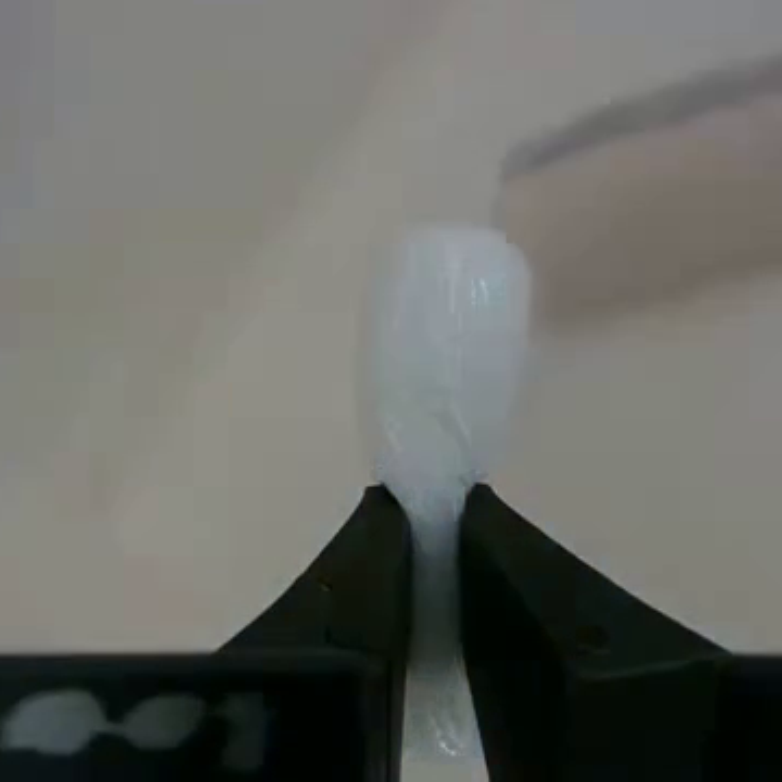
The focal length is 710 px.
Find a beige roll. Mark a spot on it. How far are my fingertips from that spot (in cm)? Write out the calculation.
Where the fingertips would meet: at (437, 520), depth ≈ 11.0 cm
Beige roll: at (730, 172), depth ≈ 22.0 cm
Ahead = object depth - fingertip depth = 22.0 - 11.0 = 11.0 cm
Right of the fingertips ≈ 10.3 cm
Down from the fingertips ≈ -9.0 cm
Total distance = √(ahead² + right² + down²) = √(11.0² + 10.3² + (-9.0)²) = 17.6 cm
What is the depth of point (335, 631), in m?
0.063
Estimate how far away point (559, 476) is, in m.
0.228
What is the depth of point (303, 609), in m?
0.068
